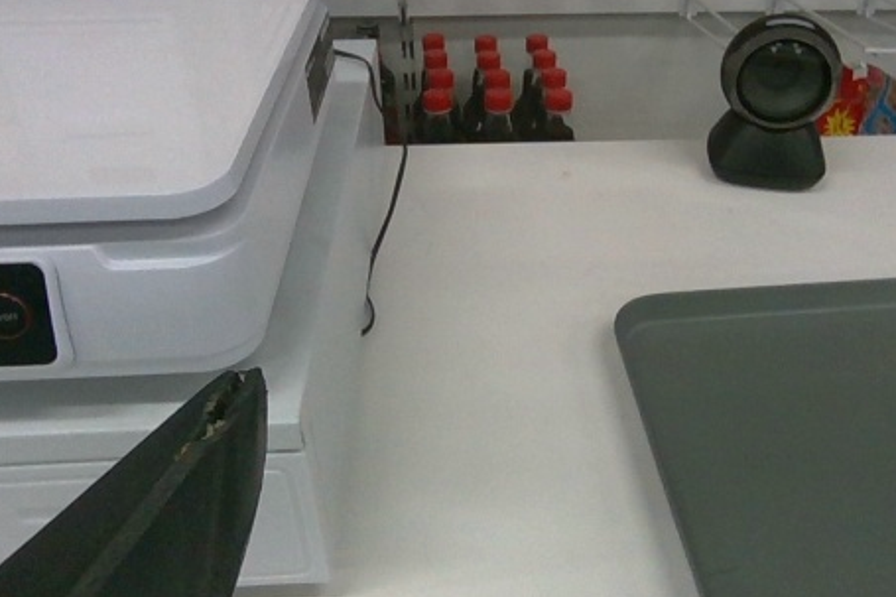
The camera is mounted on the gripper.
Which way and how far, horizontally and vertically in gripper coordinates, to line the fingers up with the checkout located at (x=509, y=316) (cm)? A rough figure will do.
The gripper should go 1 centimeter left and 25 centimeters down.
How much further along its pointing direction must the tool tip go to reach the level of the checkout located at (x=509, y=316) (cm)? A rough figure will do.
33 centimeters ahead.
